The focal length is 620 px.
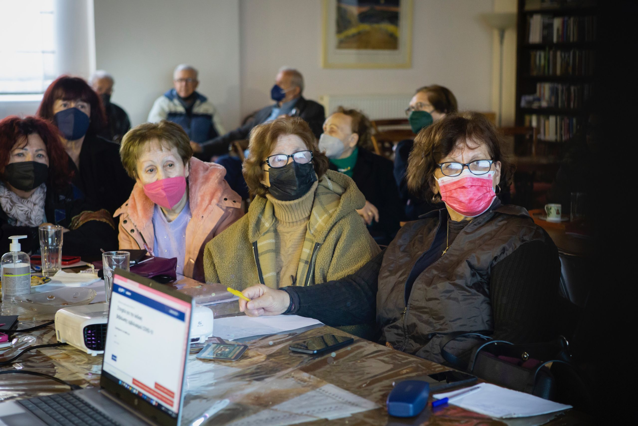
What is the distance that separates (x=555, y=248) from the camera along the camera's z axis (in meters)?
1.54

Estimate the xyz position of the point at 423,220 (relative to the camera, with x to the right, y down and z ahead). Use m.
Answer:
(0.31, 0.02, 1.86)

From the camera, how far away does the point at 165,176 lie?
236 cm

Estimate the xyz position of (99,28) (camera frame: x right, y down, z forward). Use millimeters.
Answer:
(-1956, -1642, 5512)

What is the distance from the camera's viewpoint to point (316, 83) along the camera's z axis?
6.90 m

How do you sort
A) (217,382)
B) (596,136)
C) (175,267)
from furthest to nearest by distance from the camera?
1. (175,267)
2. (217,382)
3. (596,136)

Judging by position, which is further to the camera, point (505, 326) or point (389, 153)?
point (389, 153)

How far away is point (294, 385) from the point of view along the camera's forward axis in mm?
1182

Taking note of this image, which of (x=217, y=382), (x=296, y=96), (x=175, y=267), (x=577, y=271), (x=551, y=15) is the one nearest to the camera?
(x=577, y=271)

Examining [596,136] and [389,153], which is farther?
[389,153]

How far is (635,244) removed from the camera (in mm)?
350

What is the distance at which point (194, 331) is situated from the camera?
1.42 metres

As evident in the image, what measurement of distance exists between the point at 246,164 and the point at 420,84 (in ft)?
19.0

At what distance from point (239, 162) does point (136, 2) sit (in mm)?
2848

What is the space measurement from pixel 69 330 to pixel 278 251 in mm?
800

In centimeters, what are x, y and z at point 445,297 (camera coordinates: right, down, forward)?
(32, 21, 157)

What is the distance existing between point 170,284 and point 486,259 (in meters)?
1.02

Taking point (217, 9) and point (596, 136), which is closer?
point (596, 136)

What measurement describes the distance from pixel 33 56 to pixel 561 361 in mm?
5469

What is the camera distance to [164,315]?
988mm

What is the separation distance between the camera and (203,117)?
5.74 m

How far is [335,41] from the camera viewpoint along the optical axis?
271 inches

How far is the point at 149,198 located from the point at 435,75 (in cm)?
588
